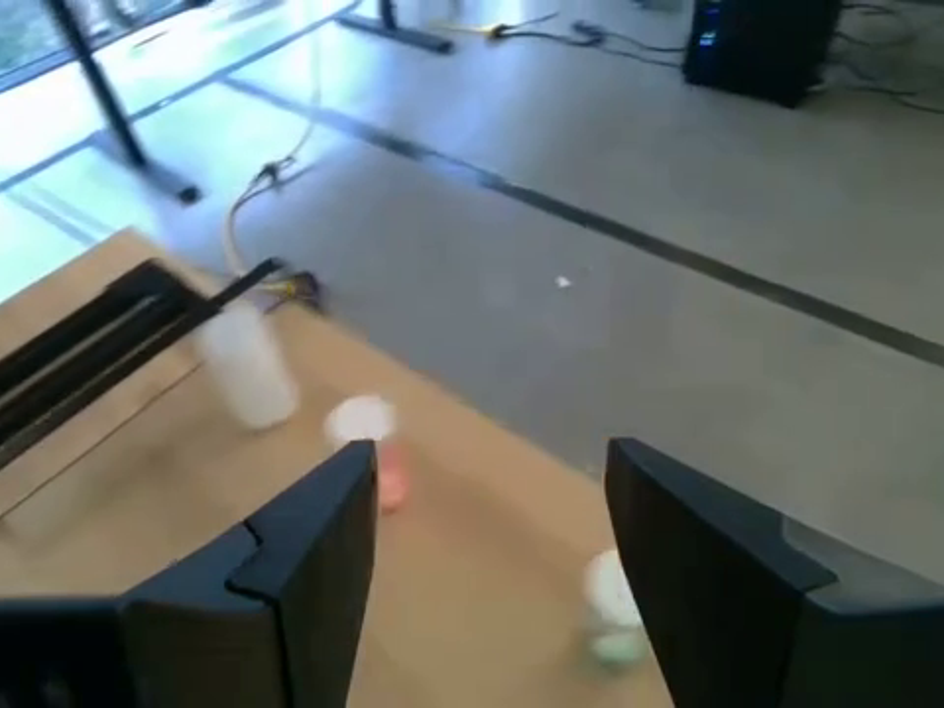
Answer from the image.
### Distance from the jaw tips to the white bottle located at x=238, y=345 along the approach axis? Tell me briefly.
The white bottle located at x=238, y=345 is 19.6cm ahead.

### What's the left-right separation from the fingertips to the white bottle located at x=238, y=345? Tell me briefly.
It's 11.0cm left.

